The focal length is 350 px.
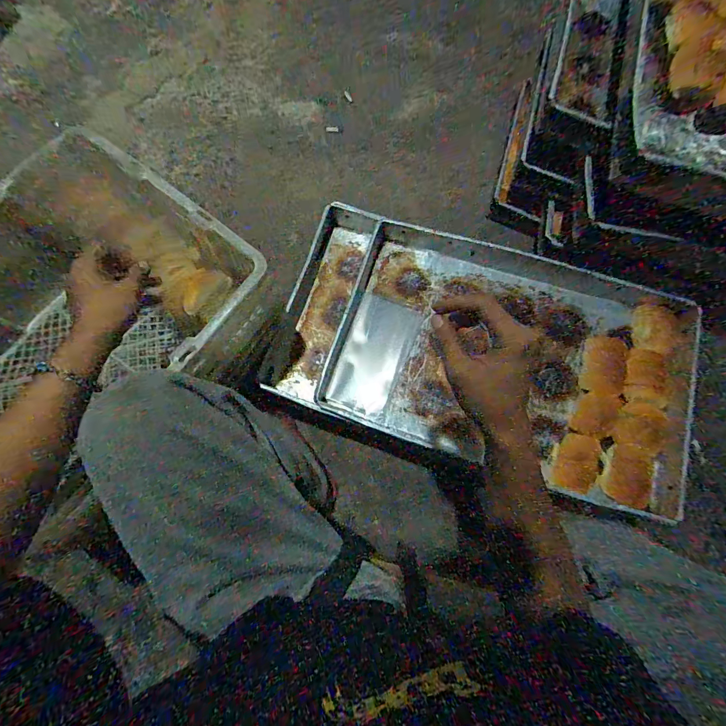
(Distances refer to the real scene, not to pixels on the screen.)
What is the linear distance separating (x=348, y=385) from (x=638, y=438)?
1.728 ft

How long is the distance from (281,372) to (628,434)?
2.106 feet

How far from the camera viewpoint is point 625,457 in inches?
24.94

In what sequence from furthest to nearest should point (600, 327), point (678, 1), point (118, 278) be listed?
1. point (600, 327)
2. point (678, 1)
3. point (118, 278)

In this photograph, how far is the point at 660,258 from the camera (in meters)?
0.578

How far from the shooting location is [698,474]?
54.7 cm

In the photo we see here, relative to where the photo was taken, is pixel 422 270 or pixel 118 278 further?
pixel 422 270

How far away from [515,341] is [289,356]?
45.7 centimetres

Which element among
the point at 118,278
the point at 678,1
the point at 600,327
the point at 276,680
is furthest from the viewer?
the point at 600,327

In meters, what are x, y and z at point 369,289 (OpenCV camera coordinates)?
(0.014, -0.150, 0.723)

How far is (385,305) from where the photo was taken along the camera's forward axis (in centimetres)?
72.0

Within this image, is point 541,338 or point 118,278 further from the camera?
point 541,338

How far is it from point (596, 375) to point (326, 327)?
534mm

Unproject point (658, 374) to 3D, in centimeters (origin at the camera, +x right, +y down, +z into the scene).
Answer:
(54.1, 2.1, 64.5)

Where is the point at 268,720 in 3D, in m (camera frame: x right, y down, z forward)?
(-0.076, 0.290, 0.285)

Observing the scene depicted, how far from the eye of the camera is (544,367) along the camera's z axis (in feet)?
2.310

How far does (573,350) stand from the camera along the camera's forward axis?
0.694 m

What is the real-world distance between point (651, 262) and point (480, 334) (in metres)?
0.301

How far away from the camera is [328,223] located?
731 mm

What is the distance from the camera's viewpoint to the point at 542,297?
0.720 meters

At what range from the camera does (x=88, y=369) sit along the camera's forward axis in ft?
1.099

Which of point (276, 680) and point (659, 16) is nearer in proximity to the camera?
point (276, 680)

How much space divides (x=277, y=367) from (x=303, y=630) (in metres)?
0.423
